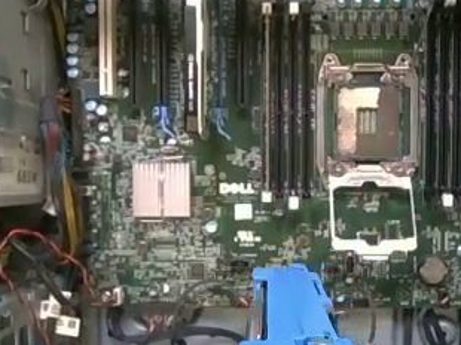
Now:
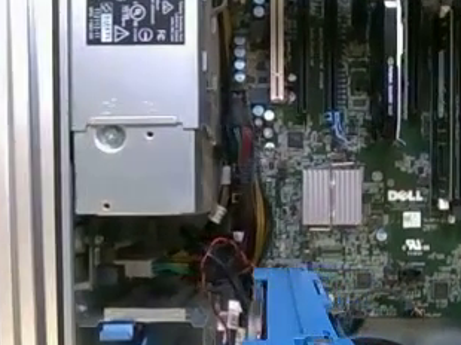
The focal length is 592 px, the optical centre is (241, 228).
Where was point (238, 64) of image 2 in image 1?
[71, 60]
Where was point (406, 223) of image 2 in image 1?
[238, 215]
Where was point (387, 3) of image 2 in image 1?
[188, 1]
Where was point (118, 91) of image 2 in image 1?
out of view
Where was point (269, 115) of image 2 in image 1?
[102, 110]
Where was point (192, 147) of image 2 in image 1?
out of view
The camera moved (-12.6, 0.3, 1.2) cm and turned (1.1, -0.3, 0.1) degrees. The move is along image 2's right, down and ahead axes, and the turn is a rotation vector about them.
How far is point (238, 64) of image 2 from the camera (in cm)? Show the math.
Same point in image 1: (71, 60)
Lens distortion: small
With the camera's turn undone = (71, 60) rotated by (-1.1, 0.3, -0.1) degrees = (75, 73)
Shift in x = 75 − 238 = -163 px
Pixels from centre = 75 − 241 = -166 px
Depth = (focal length × move right − pixels from centre × move ahead) ÷ shift = (592 × (-12.6) − (-166) × 1.2) ÷ (-163) = (-7459.2 − (-199.2)) ÷ (-163) = -7260 ÷ (-163) = 44.5 cm
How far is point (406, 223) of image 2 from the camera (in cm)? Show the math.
Same point in image 1: (238, 215)
Lens distortion: small
With the camera's turn undone = (238, 215) rotated by (-1.1, 0.3, -0.1) degrees = (241, 226)
Shift in x = 241 − 406 = -165 px
Pixels from centre = 241 − 241 = 0 px
Depth = (focal length × move right − pixels from centre × move ahead) ÷ shift = (592 × (-12.6) − 0 × 1.2) ÷ (-165) = (-7459.2 − 0) ÷ (-165) = -7459.2 ÷ (-165) = 45.2 cm
